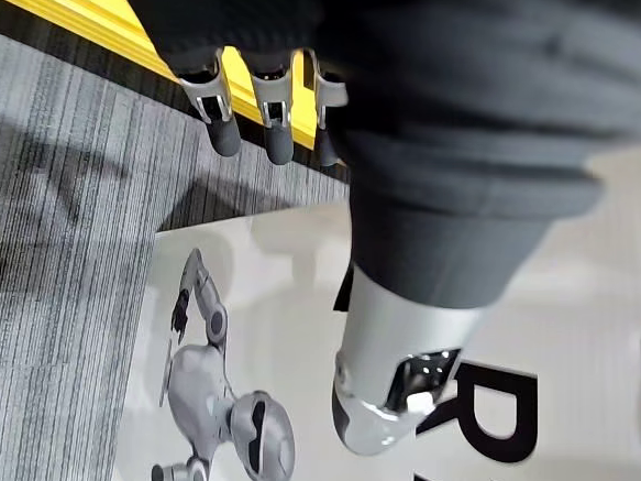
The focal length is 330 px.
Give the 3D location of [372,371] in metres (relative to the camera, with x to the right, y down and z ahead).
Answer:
(0.015, 0.038, 0.097)

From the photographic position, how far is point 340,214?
27.9 cm

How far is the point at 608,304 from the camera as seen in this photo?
0.15 meters

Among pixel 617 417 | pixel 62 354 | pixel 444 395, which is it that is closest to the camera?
pixel 617 417

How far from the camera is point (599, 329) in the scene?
147 mm

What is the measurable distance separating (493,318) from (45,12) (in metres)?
0.54

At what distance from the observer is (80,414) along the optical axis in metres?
0.51

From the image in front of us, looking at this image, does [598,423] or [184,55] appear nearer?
[184,55]

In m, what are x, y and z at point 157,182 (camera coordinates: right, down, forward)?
(-0.300, -0.108, 0.612)

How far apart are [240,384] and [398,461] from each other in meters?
0.17

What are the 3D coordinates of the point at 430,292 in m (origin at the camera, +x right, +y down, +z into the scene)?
(0.023, 0.011, 0.069)

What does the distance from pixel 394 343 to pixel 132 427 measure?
1.878ft

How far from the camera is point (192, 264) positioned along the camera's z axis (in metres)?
0.46

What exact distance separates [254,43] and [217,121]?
79 millimetres

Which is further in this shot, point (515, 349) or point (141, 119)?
point (141, 119)

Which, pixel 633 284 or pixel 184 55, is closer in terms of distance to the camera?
pixel 184 55

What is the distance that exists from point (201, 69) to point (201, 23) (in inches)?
1.40

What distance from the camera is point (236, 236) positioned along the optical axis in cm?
38.9

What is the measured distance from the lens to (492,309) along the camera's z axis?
180 millimetres

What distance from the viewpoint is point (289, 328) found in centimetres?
29.1

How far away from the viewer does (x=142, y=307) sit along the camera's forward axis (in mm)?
573

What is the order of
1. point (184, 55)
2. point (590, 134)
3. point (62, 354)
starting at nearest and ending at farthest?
point (590, 134) → point (184, 55) → point (62, 354)

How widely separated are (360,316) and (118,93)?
671 millimetres
